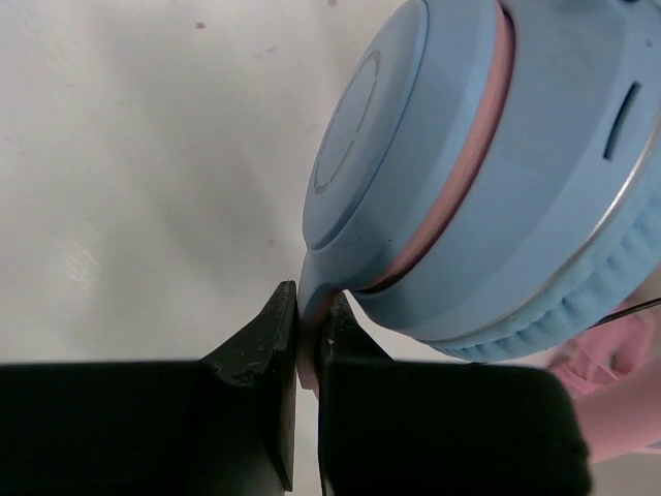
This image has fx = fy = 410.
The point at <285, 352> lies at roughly 8.8 centimeters from the camera.
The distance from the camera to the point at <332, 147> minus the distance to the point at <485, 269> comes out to 4.8 centimeters.
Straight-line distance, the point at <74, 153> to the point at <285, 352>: 25.9 centimeters.
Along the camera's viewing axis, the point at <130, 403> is 3.2 centimeters out.
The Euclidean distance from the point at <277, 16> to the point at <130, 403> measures 30.2 centimeters.
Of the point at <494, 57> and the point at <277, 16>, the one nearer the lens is the point at <494, 57>.
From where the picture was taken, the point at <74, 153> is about 27.0 centimeters away.
